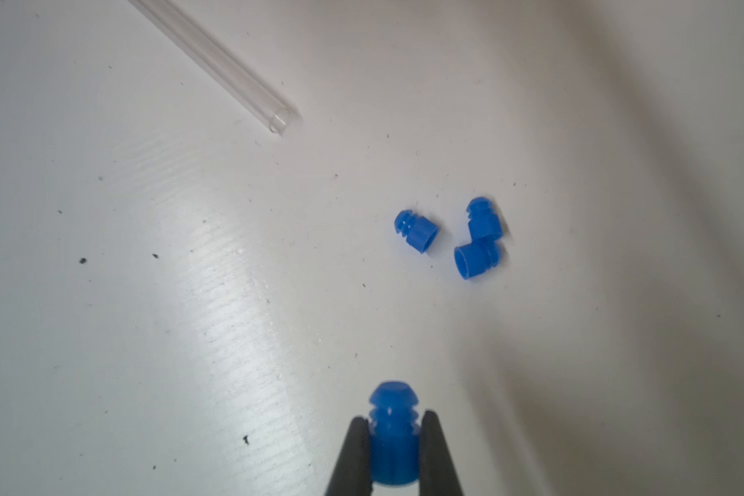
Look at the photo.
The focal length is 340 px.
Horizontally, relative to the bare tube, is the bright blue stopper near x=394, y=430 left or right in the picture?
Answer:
right
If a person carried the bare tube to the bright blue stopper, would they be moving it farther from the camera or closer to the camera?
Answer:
closer
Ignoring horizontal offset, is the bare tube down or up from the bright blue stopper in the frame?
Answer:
up
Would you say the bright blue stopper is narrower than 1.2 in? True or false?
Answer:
true
